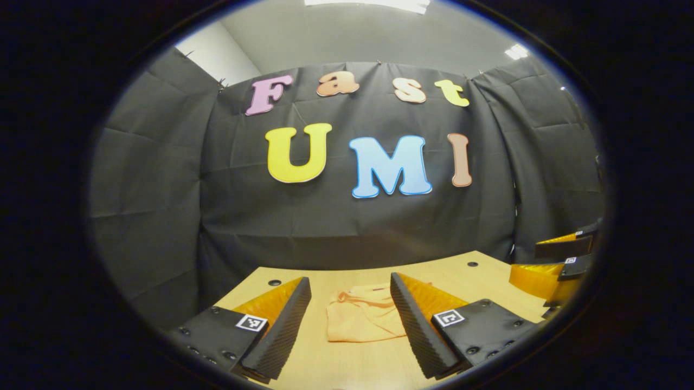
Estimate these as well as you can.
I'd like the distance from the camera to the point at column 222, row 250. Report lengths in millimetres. Around 831 millimetres.
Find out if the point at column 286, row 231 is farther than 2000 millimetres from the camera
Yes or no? No.
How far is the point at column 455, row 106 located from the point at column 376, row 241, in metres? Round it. Around 1.09 metres.
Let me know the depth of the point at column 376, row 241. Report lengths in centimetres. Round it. Around 80 centimetres.
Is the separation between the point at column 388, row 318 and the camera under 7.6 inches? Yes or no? No.
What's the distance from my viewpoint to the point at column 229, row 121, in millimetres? Around 892 millimetres.
